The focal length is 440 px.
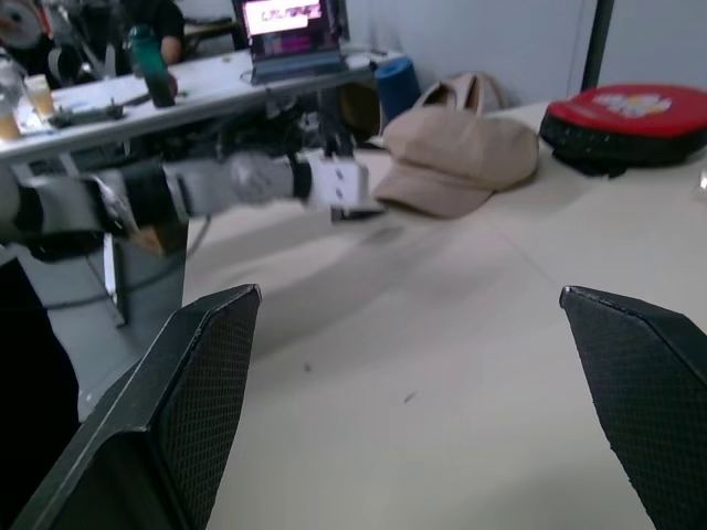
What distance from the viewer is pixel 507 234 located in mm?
517

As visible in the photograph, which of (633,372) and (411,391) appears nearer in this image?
(633,372)

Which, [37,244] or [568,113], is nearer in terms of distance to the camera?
[37,244]

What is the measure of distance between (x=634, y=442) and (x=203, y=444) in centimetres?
7.4

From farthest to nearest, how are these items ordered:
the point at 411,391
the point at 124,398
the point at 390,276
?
the point at 390,276 → the point at 411,391 → the point at 124,398

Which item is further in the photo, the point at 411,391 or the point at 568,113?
the point at 568,113

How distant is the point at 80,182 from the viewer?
378 mm

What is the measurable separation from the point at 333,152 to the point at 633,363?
437mm

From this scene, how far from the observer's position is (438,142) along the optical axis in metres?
0.55

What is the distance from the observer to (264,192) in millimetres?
447

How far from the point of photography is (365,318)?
42.6cm

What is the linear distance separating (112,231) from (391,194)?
32.3 cm

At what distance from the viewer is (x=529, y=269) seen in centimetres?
45.5

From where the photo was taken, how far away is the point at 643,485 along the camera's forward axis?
74 mm

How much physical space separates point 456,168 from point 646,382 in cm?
51.2

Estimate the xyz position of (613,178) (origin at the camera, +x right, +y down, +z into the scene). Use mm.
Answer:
(361, -117, 587)

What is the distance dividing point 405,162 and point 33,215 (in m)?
0.42

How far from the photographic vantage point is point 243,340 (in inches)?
3.50

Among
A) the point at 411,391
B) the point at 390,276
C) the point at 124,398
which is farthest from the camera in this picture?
the point at 390,276

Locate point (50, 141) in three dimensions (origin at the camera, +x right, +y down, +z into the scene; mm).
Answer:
(-769, -318, 1114)

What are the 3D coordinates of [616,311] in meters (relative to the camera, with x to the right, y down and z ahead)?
(0.051, 0.009, 0.081)

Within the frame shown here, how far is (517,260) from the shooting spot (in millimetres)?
473

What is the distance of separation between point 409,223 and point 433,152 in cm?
9.5
